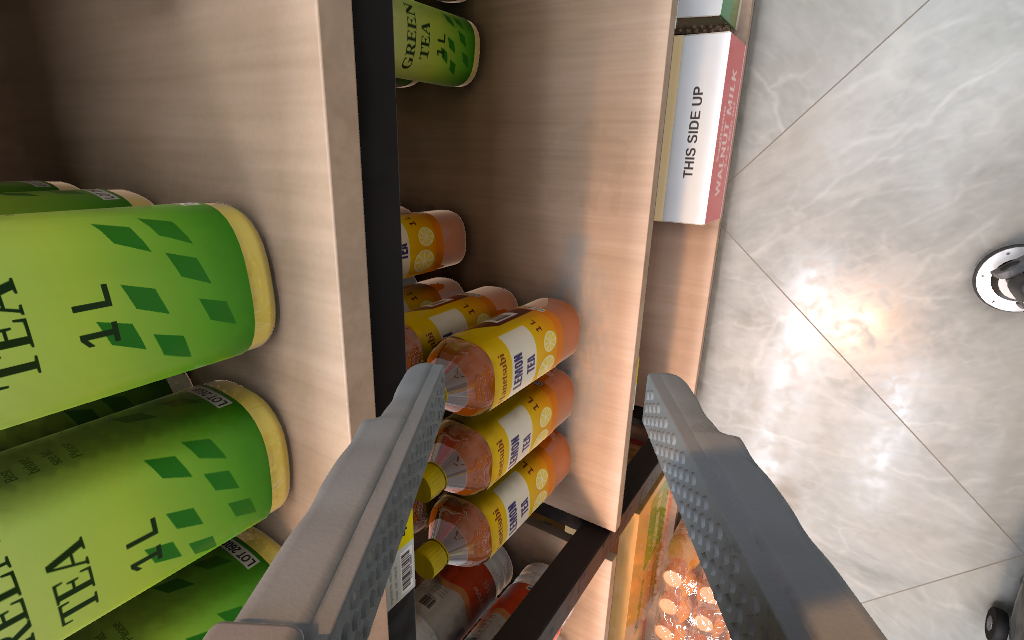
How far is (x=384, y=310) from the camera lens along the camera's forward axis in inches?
10.81

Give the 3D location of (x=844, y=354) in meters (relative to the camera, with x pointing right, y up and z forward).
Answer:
(0.570, -0.059, 0.903)

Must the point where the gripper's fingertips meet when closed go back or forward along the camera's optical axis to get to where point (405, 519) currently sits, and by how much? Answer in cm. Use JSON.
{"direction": "back", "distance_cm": 5.0}

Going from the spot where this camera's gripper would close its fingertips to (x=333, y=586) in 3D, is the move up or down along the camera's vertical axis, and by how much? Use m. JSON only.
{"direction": "down", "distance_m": 0.017}

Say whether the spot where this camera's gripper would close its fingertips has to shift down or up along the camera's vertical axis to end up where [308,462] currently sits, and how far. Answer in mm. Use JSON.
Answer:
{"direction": "down", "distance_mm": 54}

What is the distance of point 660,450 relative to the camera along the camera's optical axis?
14.2 cm

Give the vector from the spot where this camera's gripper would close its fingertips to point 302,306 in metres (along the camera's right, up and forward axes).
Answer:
(-0.110, 0.029, 0.085)

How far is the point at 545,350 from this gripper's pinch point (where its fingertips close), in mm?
411

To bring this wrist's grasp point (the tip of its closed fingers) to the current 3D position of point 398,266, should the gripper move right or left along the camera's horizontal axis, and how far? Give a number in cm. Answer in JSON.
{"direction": "left", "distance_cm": 7.0}

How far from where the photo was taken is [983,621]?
89.0 centimetres

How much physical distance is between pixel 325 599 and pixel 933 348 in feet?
3.368

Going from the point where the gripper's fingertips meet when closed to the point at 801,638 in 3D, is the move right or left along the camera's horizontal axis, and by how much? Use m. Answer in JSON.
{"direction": "right", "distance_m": 0.030}

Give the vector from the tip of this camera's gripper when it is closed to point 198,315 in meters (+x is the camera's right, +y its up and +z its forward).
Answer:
(-0.145, 0.025, 0.060)

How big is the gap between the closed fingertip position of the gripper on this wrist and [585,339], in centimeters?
49.5

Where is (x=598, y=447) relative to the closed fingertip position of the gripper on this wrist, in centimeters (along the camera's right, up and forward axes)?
(10.2, -14.2, 51.7)

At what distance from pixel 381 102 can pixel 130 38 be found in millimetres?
147

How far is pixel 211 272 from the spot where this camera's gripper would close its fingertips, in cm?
16.0

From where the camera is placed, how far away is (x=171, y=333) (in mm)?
218

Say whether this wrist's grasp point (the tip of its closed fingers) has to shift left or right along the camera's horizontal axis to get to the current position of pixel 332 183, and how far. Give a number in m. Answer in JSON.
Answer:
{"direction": "left", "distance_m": 0.085}

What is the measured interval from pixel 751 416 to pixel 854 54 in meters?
0.629
